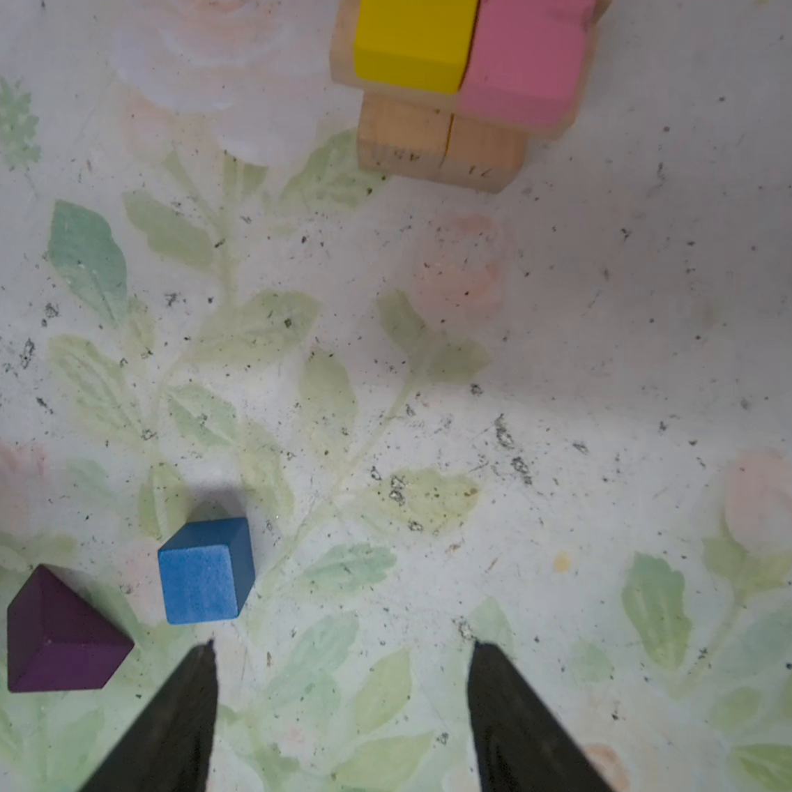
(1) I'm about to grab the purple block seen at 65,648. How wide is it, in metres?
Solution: 0.054 metres.
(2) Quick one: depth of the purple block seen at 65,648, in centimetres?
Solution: 19.9 centimetres.
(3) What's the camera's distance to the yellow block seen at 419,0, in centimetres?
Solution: 12.1 centimetres.
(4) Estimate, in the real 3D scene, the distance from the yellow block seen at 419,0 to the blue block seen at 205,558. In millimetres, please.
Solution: 183 millimetres.
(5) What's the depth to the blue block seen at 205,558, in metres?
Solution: 0.186 metres.
